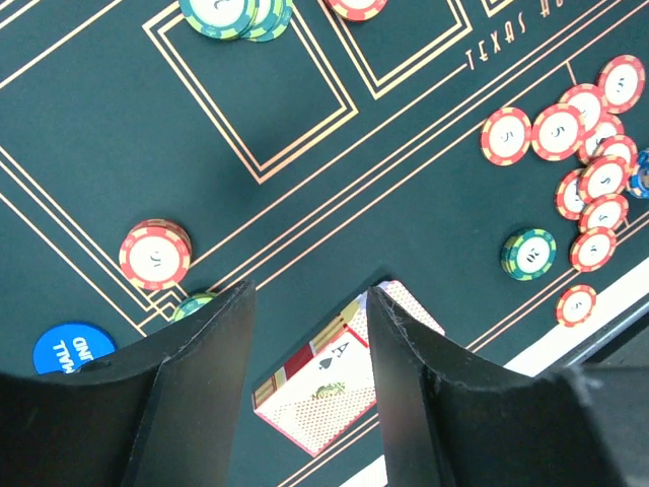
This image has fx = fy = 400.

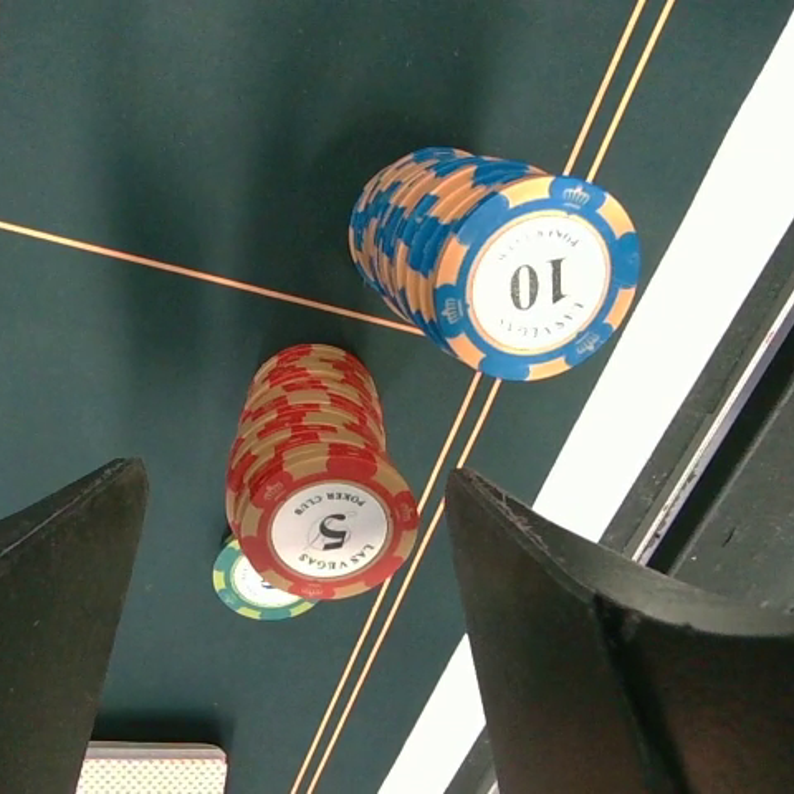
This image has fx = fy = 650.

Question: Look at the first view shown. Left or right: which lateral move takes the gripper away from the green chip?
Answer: Right

